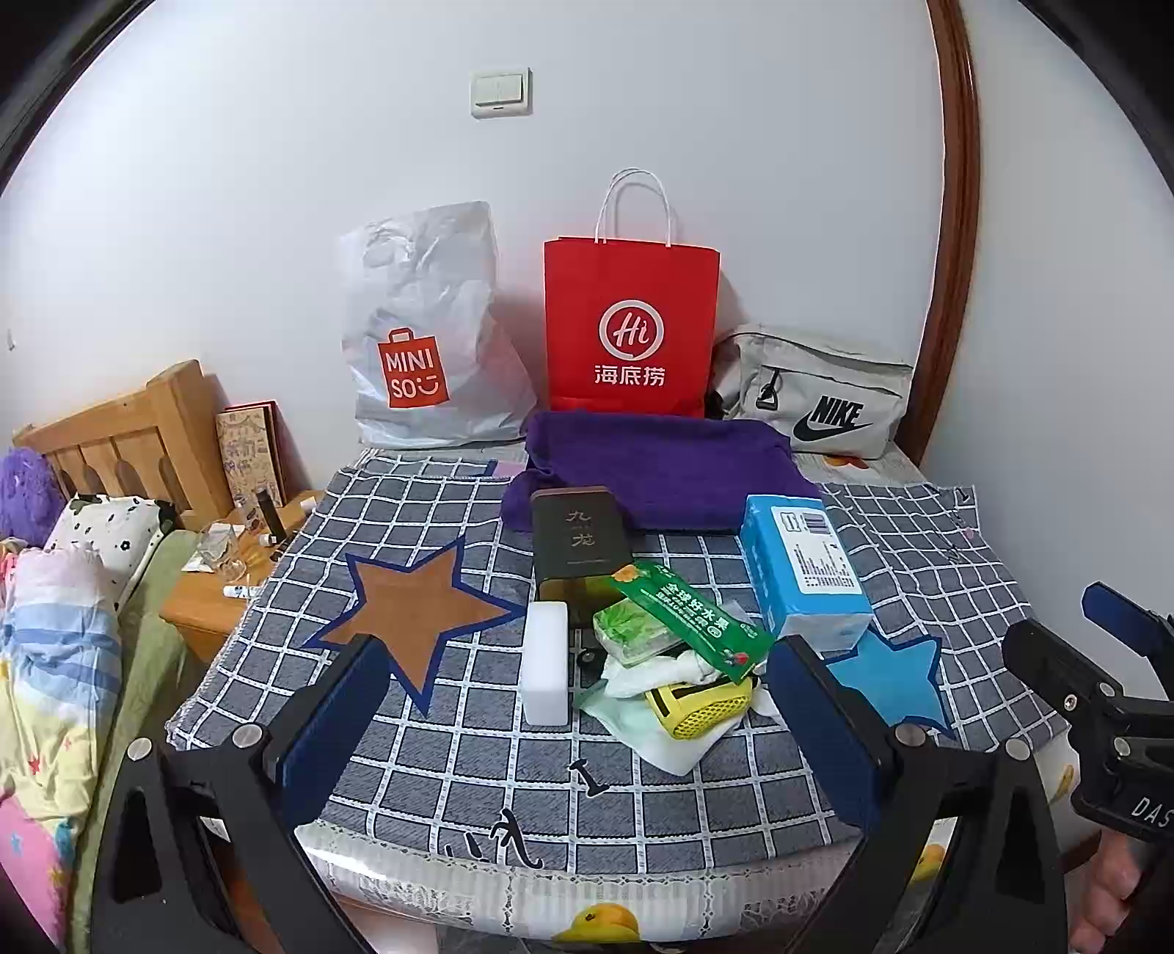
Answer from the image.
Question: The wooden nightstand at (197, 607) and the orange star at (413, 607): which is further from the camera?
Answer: The wooden nightstand

